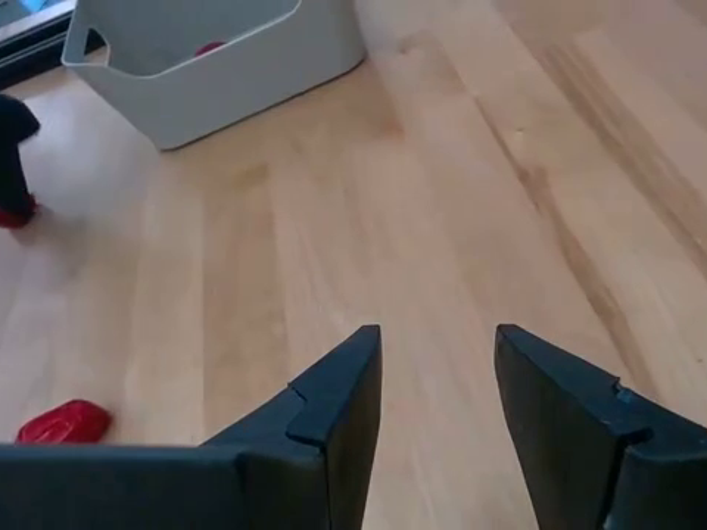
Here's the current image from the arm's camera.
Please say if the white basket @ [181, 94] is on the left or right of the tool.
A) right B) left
B)

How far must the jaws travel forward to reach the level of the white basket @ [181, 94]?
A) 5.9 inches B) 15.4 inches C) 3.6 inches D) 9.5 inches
D)

